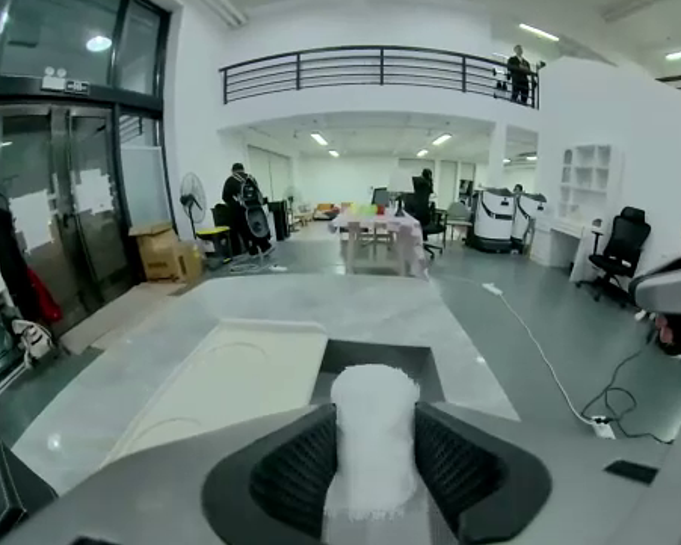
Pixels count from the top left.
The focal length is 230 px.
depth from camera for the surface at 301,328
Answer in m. Approximately 0.240 metres.
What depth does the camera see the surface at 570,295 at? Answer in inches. Approximately 69.2 inches.
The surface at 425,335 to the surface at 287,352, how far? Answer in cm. Approximately 22.2 centimetres.
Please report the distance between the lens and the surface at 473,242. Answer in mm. Approximately 3497 millimetres.
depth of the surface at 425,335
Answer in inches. Approximately 13.1 inches.
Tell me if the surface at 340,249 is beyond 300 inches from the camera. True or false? False.
